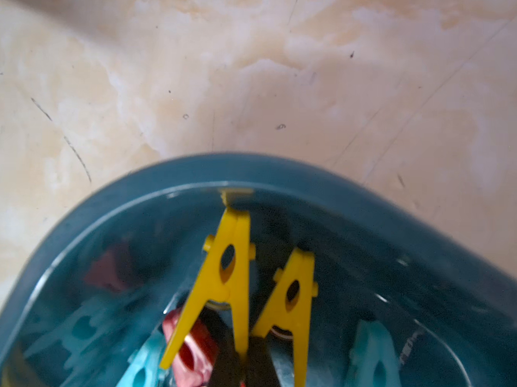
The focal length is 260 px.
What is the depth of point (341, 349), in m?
0.103
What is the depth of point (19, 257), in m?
0.127
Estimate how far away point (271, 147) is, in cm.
10.9
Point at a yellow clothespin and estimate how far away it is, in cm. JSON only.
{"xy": [287, 314], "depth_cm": 9.2}
